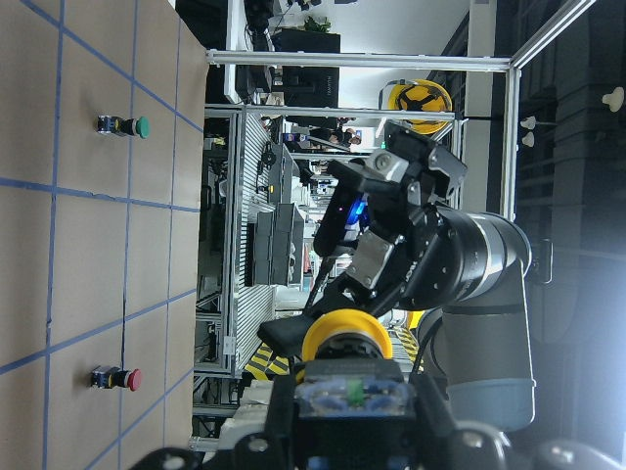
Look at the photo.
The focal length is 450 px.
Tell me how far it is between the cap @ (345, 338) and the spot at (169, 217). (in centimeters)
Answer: 104.1 centimeters
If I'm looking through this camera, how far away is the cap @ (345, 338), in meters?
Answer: 0.179 meters
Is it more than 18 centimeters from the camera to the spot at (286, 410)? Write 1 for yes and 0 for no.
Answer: 0
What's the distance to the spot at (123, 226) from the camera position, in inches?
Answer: 35.5 inches
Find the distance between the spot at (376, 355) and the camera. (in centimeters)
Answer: 17.6 centimeters
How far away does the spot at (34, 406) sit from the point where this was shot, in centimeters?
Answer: 65.3 centimeters
